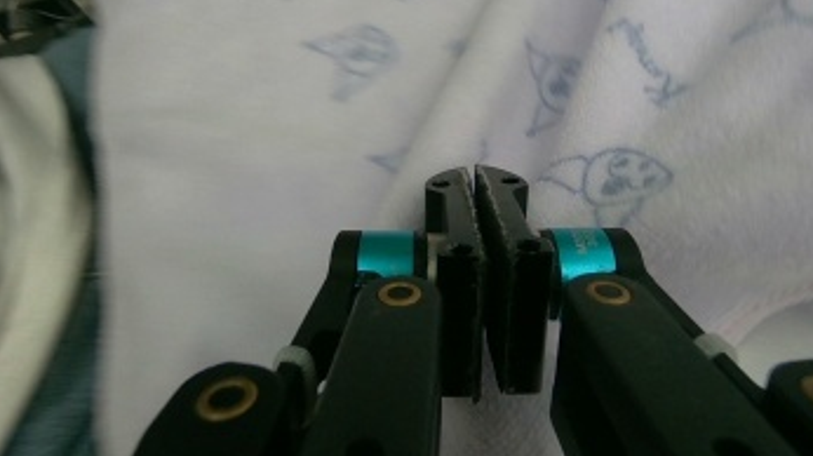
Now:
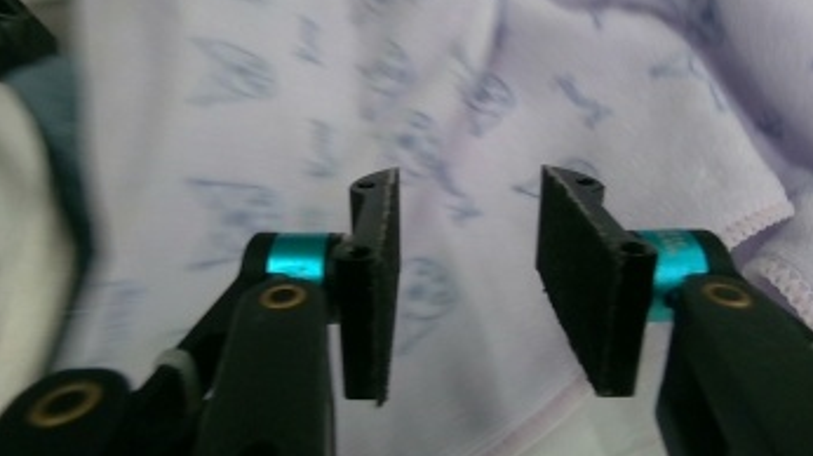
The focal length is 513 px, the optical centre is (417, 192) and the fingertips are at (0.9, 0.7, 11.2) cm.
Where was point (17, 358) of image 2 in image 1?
[38, 319]
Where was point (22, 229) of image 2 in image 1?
[43, 189]
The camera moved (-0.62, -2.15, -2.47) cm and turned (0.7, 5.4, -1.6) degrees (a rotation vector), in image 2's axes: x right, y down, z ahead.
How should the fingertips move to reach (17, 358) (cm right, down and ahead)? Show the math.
Match in image 1: (38, 319)
Lens distortion: small
Without the rotation = (38, 319) rotated by (-0.7, -5.4, 1.6) degrees = (-48, 324)
Disparity in x = -48 - 17 = -65 px
Pixels from centre = -48 - 417 = -465 px
Depth = (focal length * move right - pixels from centre * move ahead) / disparity = (513 * (-0.62) - (-465) * (-2.47)) / (-65) = (-318.06 - 1148.55) / (-65) = -1466.61 / (-65) = 22.6 cm
Right of the camera ~ -17.8 cm
Down from the camera ~ 7.4 cm
From the fingertips = (right, down, depth) - fingertips = (-17.8, 7.4, 22.6) - (0.9, 0.7, 11.2) = (-18.7, 6.7, 11.4) cm
Between the fingers? no
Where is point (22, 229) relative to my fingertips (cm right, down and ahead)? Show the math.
Match in image 1: (43, 189)
Lens distortion: small
Without the rotation = (43, 189) rotated by (-0.7, -5.4, 1.6) degrees = (-37, 183)
Disparity in x = -37 - 22 = -59 px
Pixels from centre = -37 - 417 = -454 px
Depth = (focal length * move right - pixels from centre * move ahead) / disparity = (513 * (-0.62) - (-454) * (-2.47)) / (-59) = (-318.06 - 1121.38) / (-59) = -1439.44 / (-59) = 24.4 cm
Right of the camera ~ -19.0 cm
Down from the camera ~ 1.8 cm
From the fingertips = (right, down, depth) - fingertips = (-19.0, 1.8, 24.4) - (0.9, 0.7, 11.2) = (-19.9, 1.1, 13.2) cm
Between the fingers? no
